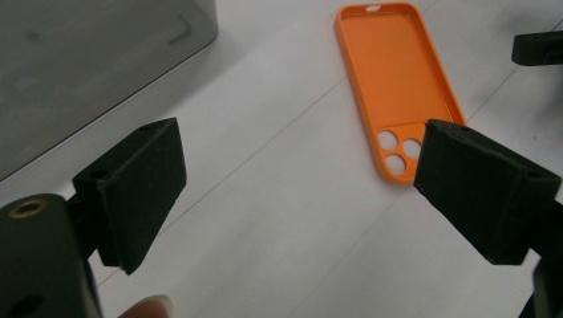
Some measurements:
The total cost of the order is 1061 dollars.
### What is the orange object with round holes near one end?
It is a phone case.

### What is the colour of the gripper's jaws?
Black.

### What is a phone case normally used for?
Protecting a mobile phone.

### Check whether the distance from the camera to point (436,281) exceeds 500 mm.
no

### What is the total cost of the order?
1061 dollars.

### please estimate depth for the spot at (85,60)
approx. 209 mm

